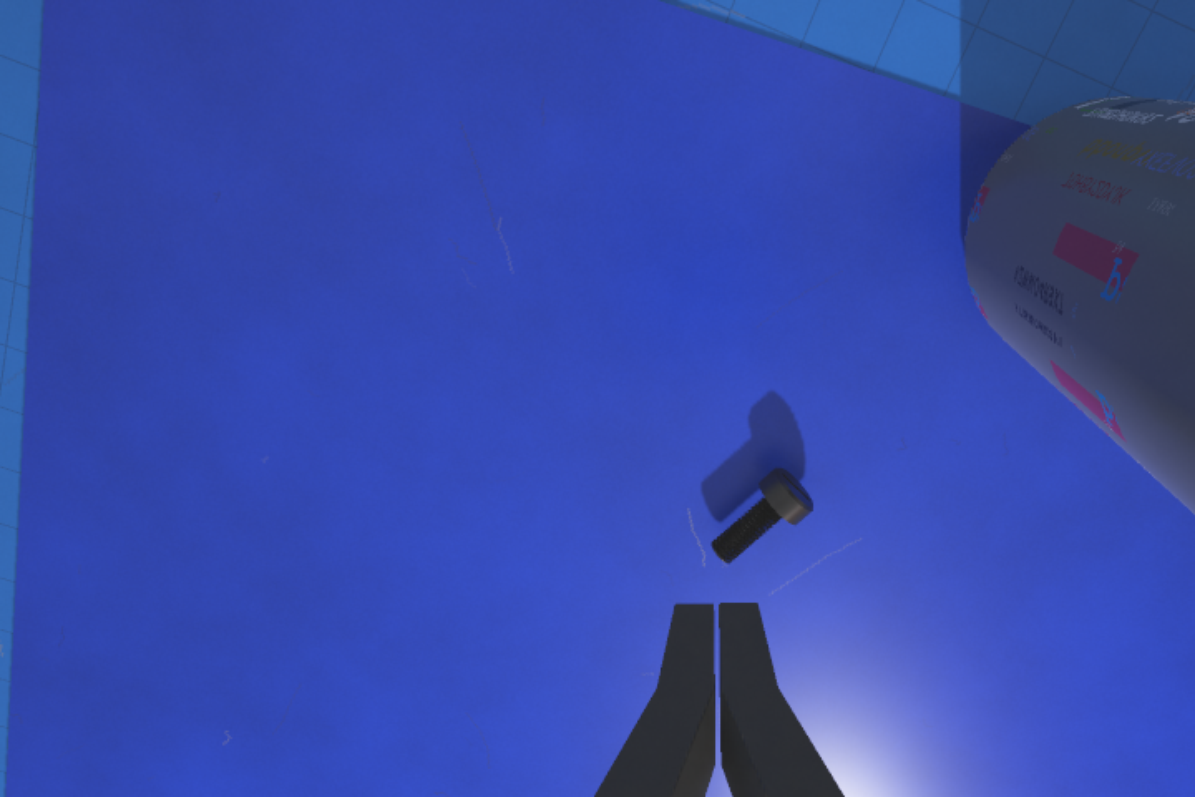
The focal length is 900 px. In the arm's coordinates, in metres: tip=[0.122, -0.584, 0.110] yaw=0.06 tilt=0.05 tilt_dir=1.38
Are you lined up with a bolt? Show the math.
Bolt: at (765, 513)
Where the gripper would land: (710, 437)
Error right in the image ≈ 0.014 m
Error up in the image ≈ -0.018 m
Image right, in the arm's axes = (cos(yaw), sin(yaw)) = (cos(0.06), sin(0.06)) = (0.998, 0.060)
Image up, in the arm's axes = (-sin(yaw), cos(yaw)) = (-0.060, 0.998)
Move = error right * image right + error up * image up = 0.014 * (0.998, 0.060) + (-0.018) * (-0.060, 0.998) = (0.015, -0.017) m
Target = tip + move = (0.122, -0.584) + (0.015, -0.017) = (0.137, -0.601) m
Distance to move = sqrt(0.015^2 + (-0.017)^2) = 0.023 m
Lined up (within 0.02 m)? 0.023 >= 0.02, so no
